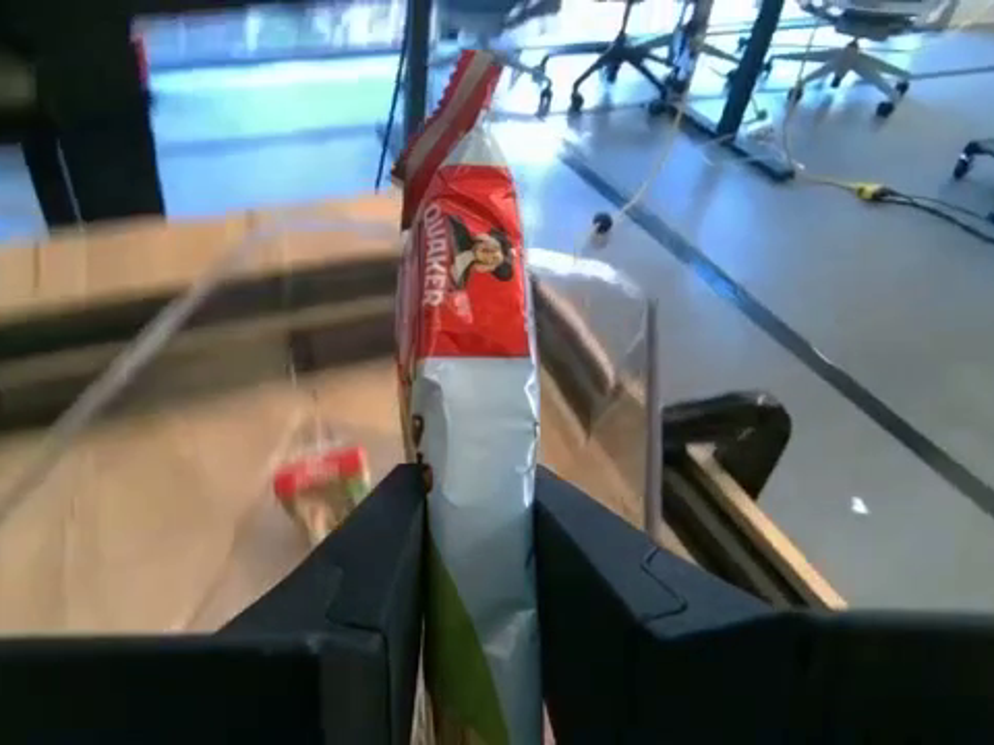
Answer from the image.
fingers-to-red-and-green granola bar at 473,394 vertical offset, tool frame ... up: 1.8 centimetres
